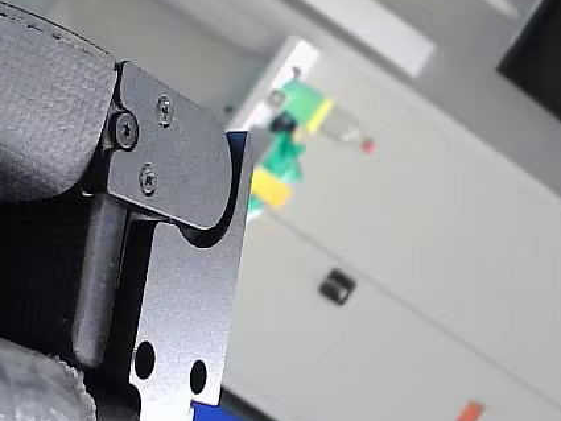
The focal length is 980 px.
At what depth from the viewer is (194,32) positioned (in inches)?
59.75

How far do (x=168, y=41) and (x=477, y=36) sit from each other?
818 millimetres

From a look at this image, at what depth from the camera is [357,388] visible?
1.948 metres

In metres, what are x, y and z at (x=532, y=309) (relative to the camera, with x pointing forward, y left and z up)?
(1.929, -0.534, -0.216)

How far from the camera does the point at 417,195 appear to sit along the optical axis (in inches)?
75.73

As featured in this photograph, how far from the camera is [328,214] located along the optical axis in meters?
1.930

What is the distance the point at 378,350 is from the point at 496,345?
0.254 meters

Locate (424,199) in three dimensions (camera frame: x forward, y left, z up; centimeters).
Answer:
(192.4, -29.2, 1.9)

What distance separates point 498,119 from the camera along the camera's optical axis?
6.878 ft

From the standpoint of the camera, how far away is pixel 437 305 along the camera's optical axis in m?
1.933

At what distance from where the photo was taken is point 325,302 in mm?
1941

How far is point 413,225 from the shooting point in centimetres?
192.7

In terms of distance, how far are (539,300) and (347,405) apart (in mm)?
457

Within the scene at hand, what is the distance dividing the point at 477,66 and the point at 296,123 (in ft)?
1.885

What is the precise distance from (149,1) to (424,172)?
0.662 metres

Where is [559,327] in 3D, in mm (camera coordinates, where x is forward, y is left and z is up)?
(1930, -598, -261)

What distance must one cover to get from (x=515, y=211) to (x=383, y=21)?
20.91 inches

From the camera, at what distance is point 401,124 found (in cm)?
191.6
